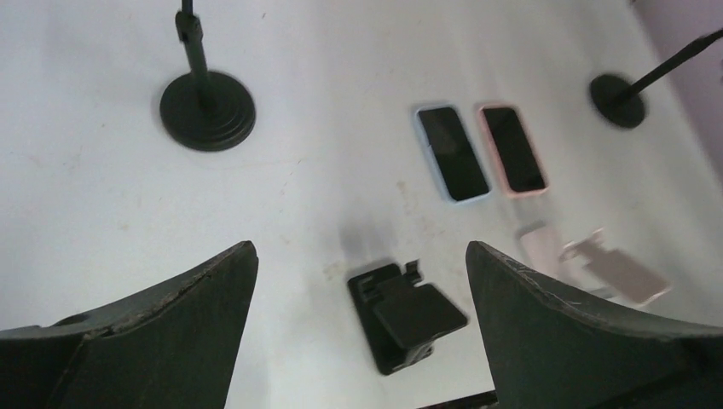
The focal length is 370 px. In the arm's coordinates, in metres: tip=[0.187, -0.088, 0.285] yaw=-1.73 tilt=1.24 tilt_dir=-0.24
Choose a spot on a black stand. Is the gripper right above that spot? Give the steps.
Black stand: pixel (206, 102)
Spot straight below the gripper: (307, 305)
Offset right in the image: about -0.132 m
Offset up in the image: about 0.231 m
Image right, in the arm's axes = (cos(yaw), sin(yaw)) = (cos(-1.73), sin(-1.73)) = (-0.159, -0.987)
Image up, in the arm's axes = (-sin(yaw), cos(yaw)) = (0.987, -0.159)
Move = offset right * image right + offset up * image up = -0.132 * (-0.159, -0.987) + 0.231 * (0.987, -0.159) = (0.249, 0.094) m
Goal = tip + move = (0.187, -0.088) + (0.249, 0.094) = (0.436, 0.006) m
Length of the move = sqrt(0.249^2 + 0.094^2) = 0.266 m
Lined up (within 0.02 m)? 0.266 >= 0.02, so no
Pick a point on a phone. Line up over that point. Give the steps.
Phone: pixel (450, 155)
Spot straight below the gripper: (307, 305)
Offset right in the image: about 0.190 m
Offset up in the image: about 0.206 m
Image right, in the arm's axes = (cos(yaw), sin(yaw)) = (cos(-1.73), sin(-1.73)) = (-0.159, -0.987)
Image up, in the arm's axes = (-sin(yaw), cos(yaw)) = (0.987, -0.159)
Move = offset right * image right + offset up * image up = 0.190 * (-0.159, -0.987) + 0.206 * (0.987, -0.159) = (0.173, -0.220) m
Goal = tip + move = (0.187, -0.088) + (0.173, -0.220) = (0.360, -0.308) m
Length of the move = sqrt(0.173^2 + (-0.220)^2) = 0.280 m
Already lined up (within 0.02 m)? 0.280 >= 0.02, so no
